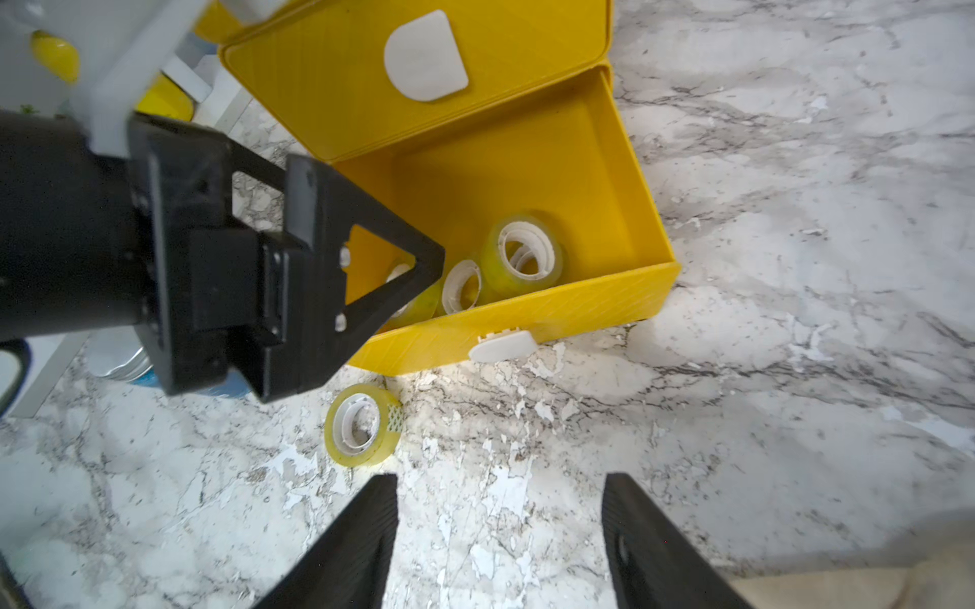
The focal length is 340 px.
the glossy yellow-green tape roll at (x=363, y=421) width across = 2.0 inches.
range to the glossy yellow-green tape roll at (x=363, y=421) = 9.3 inches.
